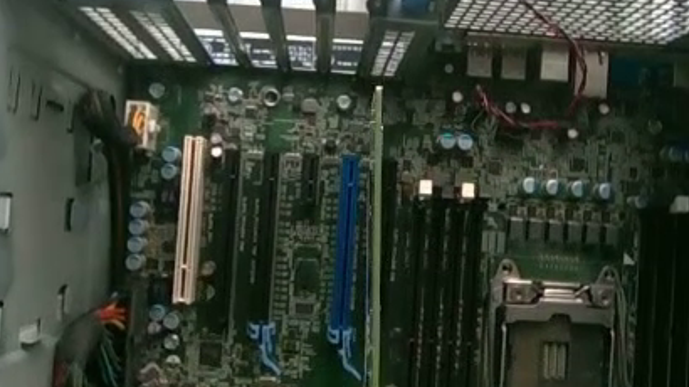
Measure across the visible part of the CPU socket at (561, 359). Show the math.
Physical size ≈ 6.6 cm
Opposite edges: (493, 361), (614, 359)
Size in the image = √((614 - 493)² + (361 - 359)²) = 121 px
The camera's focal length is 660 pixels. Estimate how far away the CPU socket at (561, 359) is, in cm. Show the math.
Depth = focal length × physical size / size in the image = 660 × 6.6 / 121 = 36.0 cm
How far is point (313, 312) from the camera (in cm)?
35.1
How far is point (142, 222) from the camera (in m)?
0.343
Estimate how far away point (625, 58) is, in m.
0.343
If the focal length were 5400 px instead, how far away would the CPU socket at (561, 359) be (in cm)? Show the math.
Depth = focal length × physical size / size in the image = 5400 × 6.6 / 121 = 294.5 cm
